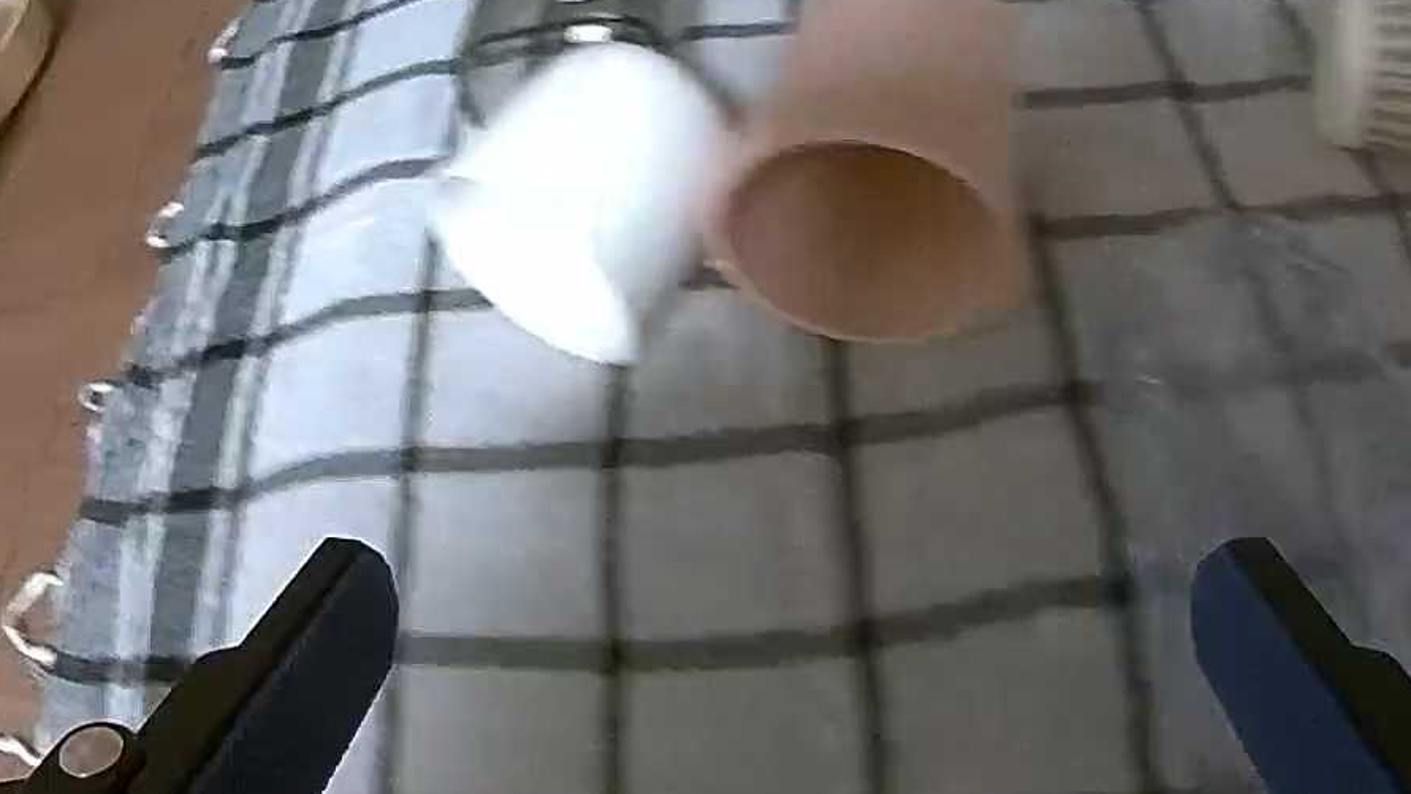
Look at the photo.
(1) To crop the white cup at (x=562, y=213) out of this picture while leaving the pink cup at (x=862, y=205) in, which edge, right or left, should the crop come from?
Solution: left
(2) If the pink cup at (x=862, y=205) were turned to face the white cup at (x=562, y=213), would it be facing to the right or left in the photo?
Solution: left
